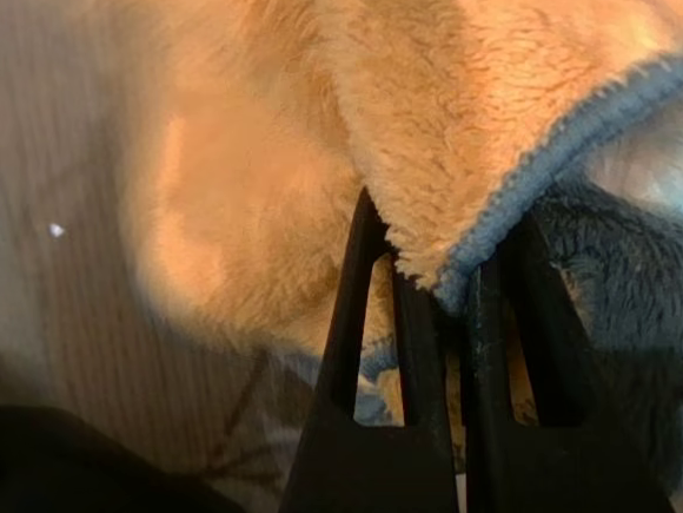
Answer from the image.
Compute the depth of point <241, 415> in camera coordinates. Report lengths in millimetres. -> The camera sees point <241, 415> at a depth of 543 millimetres.
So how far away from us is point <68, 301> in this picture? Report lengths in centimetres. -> The z-distance from the camera to point <68, 301> is 50.9 centimetres.
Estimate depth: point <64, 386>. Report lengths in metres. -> Point <64, 386> appears at a camera distance of 0.539 metres.
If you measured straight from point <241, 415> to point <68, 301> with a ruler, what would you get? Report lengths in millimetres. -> Point <68, 301> lies at a distance from point <241, 415> of about 142 millimetres.
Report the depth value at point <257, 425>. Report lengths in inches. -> The estimated depth of point <257, 425> from the camera is 21.4 inches.
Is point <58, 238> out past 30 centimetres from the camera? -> Yes
